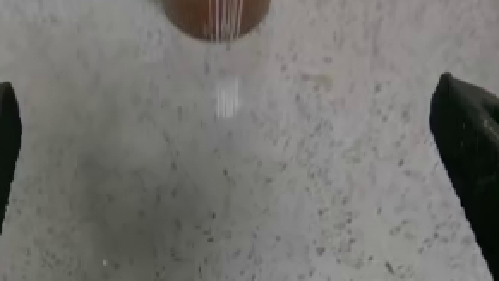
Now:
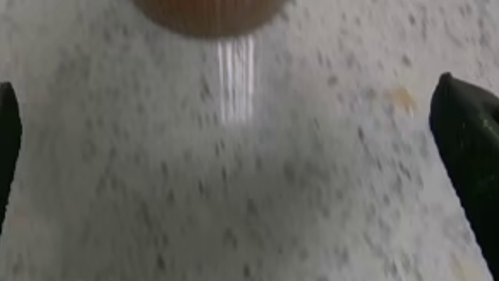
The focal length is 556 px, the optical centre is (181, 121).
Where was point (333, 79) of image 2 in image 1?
[284, 69]
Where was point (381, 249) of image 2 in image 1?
[306, 165]
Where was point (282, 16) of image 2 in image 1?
[256, 30]
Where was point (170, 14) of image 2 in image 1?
[189, 23]
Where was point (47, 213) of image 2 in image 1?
[107, 137]
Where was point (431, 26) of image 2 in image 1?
[344, 42]
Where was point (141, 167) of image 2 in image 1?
[165, 113]
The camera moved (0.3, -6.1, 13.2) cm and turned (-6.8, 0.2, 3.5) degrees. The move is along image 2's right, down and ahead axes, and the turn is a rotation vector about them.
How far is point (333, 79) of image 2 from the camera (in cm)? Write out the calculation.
Match in image 1: (284, 69)
Lens distortion: small
Corrected for the turn = (284, 69) rotated by (6.8, -0.2, -3.5) degrees = (278, -5)
Parallax in y = -5 - 79 = -84 px
Pixels from centre = -5 - 121 = -126 px
Depth = (focal length * move down - pixels from centre * move ahead) / parallax = (556 * (-6.1) - (-126) * 13.2) / (-84) = (-3391.6 - (-1663.2)) / (-84) = -1728.4 / (-84) = 20.6 cm
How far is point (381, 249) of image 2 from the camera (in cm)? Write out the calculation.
Match in image 1: (306, 165)
Lens distortion: small
Corrected for the turn = (306, 165) rotated by (6.8, -0.2, -3.5) degrees = (304, 91)
Parallax in y = 91 - 249 = -158 px
Pixels from centre = 91 - 121 = -30 px
Depth = (focal length * move down - pixels from centre * move ahead) / parallax = (556 * (-6.1) - (-30) * 13.2) / (-158) = (-3391.6 - (-396)) / (-158) = -2995.6 / (-158) = 19.0 cm
